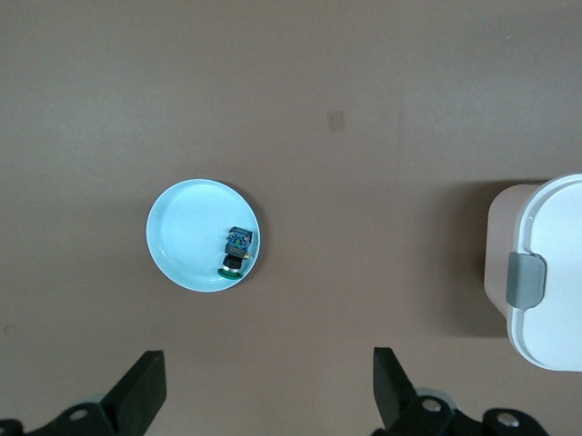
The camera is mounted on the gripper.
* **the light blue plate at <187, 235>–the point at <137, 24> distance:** 330 millimeters
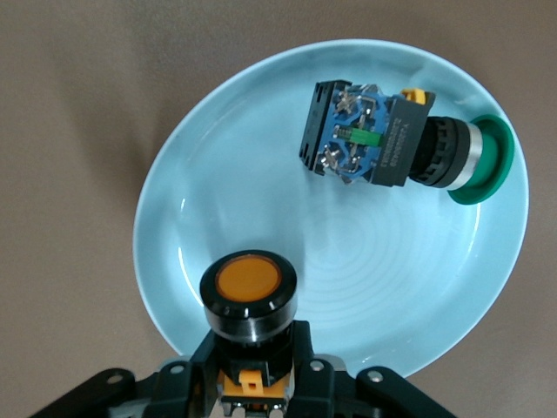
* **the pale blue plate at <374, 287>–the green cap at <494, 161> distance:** 88 millimeters
